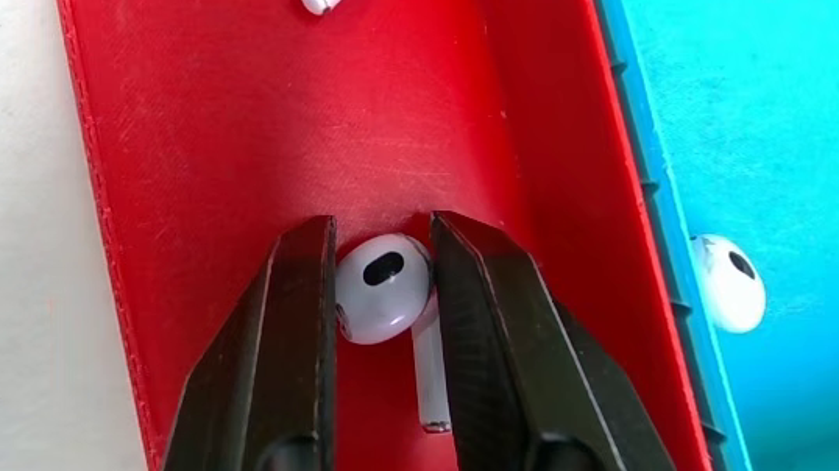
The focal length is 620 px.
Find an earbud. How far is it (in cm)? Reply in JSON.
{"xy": [735, 287], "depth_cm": 11.2}
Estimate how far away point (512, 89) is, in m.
0.115
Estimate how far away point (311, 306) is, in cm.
6.9
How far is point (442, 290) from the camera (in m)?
0.091
